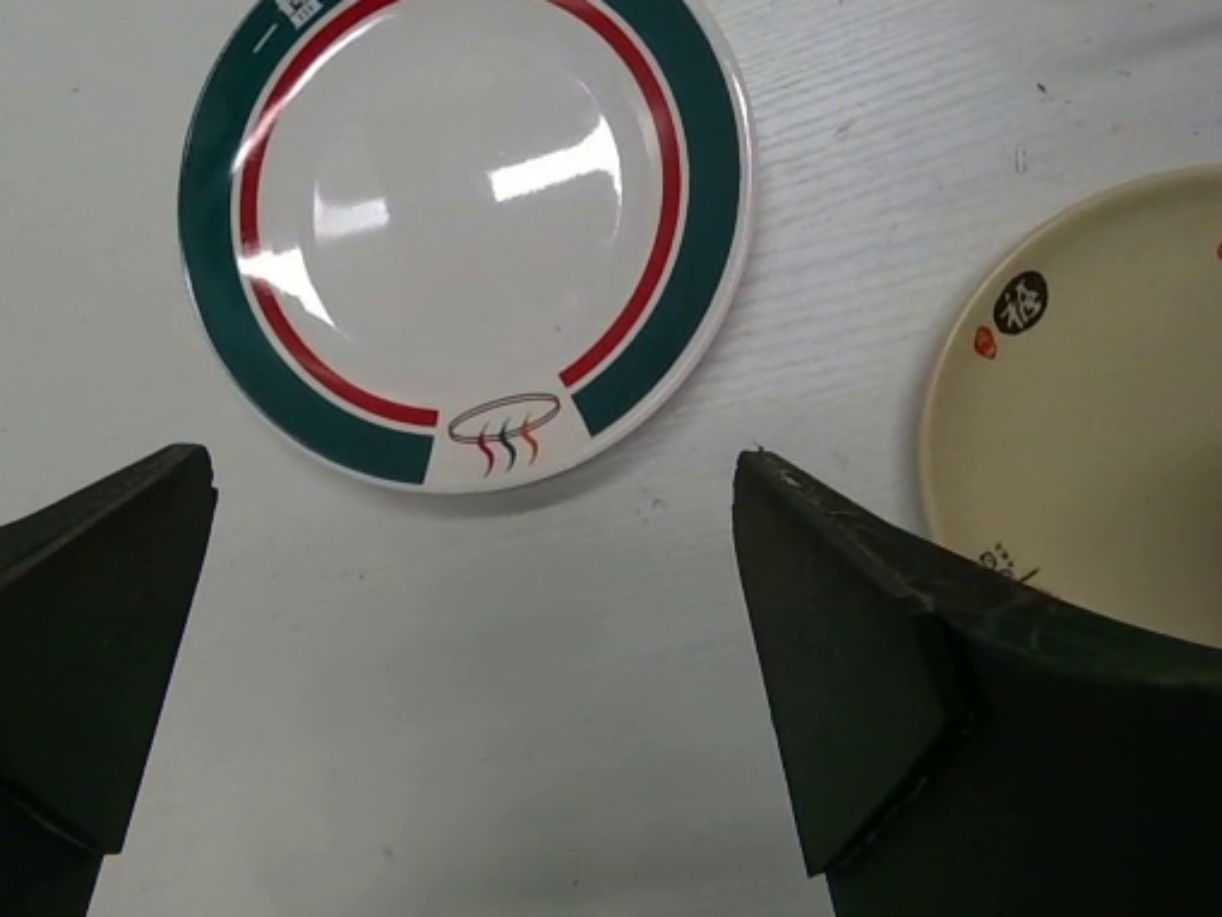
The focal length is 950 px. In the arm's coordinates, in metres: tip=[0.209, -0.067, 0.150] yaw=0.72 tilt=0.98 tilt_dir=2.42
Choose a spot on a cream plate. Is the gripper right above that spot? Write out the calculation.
Cream plate: at (1119, 404)
Going straight down, the gripper lands at: (570, 459)
Error right in the picture ≈ 0.149 m
Error up in the picture ≈ 0.014 m
Picture right, in the arm's axes = (cos(yaw), sin(yaw)) = (cos(0.72), sin(0.72)) = (0.752, 0.659)
Picture up, in the arm's axes = (-sin(yaw), cos(yaw)) = (-0.659, 0.752)
Move = error right · picture right + error up · picture up = 0.149 · (0.752, 0.659) + 0.014 · (-0.659, 0.752) = (0.103, 0.109) m
New position = tip + move = (0.209, -0.067) + (0.103, 0.109) = (0.312, 0.042) m
Distance to move = √(0.103² + 0.109²) = 0.150 m
Lined up (within 0.02 m)? 0.150 ≥ 0.02, so no
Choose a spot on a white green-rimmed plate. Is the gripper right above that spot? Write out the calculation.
White green-rimmed plate: at (464, 193)
Going straight down, the gripper lands at: (570, 459)
Error right in the picture ≈ -0.035 m
Error up in the picture ≈ 0.083 m
Picture right, in the arm's axes = (cos(yaw), sin(yaw)) = (cos(0.72), sin(0.72)) = (0.752, 0.659)
Picture up, in the arm's axes = (-sin(yaw), cos(yaw)) = (-0.659, 0.752)
Move = error right · picture right + error up · picture up = -0.035 · (0.752, 0.659) + 0.083 · (-0.659, 0.752) = (-0.081, 0.039) m
New position = tip + move = (0.209, -0.067) + (-0.081, 0.039) = (0.128, -0.028) m
Distance to move = √((-0.081)² + 0.039²) = 0.090 m
Lined up (within 0.02 m)? 0.090 ≥ 0.02, so no
